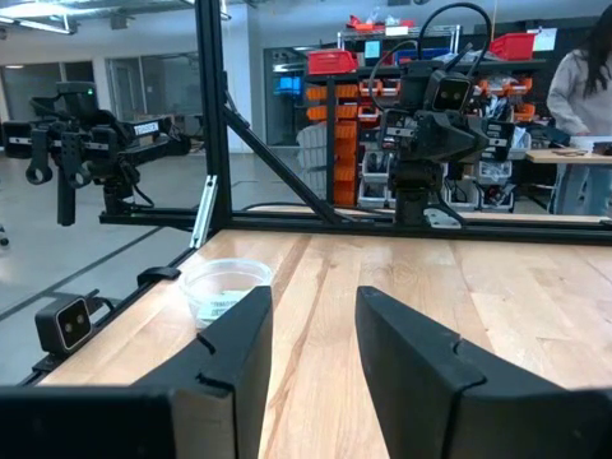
The spot at pixel (524, 74) vs the spot at pixel (408, 186), which is nearer the lens?
Options: the spot at pixel (408, 186) | the spot at pixel (524, 74)
the spot at pixel (408, 186)
From where this photo was taken, how far away is the spot at pixel (139, 242)?
Options: 3.28 metres | 15.03 metres | 7.03 metres | 32.17 metres
3.28 metres
When you look at this photo, can you tell me which of the two, the spot at pixel (288, 65) or the spot at pixel (580, 170), is positioned farther away from the camera that took it?
Options: the spot at pixel (580, 170) | the spot at pixel (288, 65)
the spot at pixel (288, 65)
What's the length of the vector from the spot at pixel (139, 242) to the spot at pixel (288, 65)?
Options: 1.99 metres | 4.93 metres | 3.13 metres
3.13 metres
Which one is deeper in the image, the spot at pixel (486, 102) or the spot at pixel (19, 225)?
Options: the spot at pixel (486, 102) | the spot at pixel (19, 225)
the spot at pixel (19, 225)
